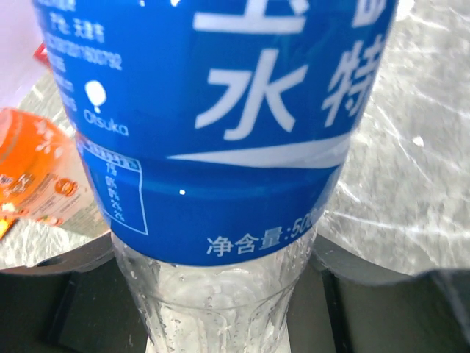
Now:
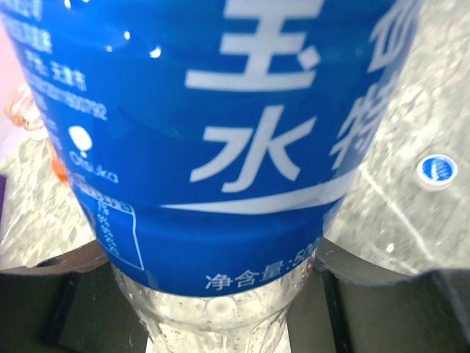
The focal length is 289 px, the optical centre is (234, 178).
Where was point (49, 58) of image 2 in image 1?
moved
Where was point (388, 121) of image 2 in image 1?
hidden
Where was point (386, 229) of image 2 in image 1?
hidden
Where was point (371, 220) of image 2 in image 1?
hidden
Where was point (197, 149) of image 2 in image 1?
moved
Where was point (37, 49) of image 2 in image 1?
moved
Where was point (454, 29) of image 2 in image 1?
hidden
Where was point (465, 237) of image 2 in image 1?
[380, 173]
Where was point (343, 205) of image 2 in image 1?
hidden
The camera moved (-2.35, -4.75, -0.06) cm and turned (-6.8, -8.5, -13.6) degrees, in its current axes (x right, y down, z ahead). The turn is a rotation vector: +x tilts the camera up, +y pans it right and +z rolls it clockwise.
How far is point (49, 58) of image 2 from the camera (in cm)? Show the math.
In image 1: it moved, so can't triangulate
Depth ≈ 4.3 cm
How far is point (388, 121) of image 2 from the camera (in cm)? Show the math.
In image 1: hidden, so can't triangulate
Depth ≈ 30.6 cm
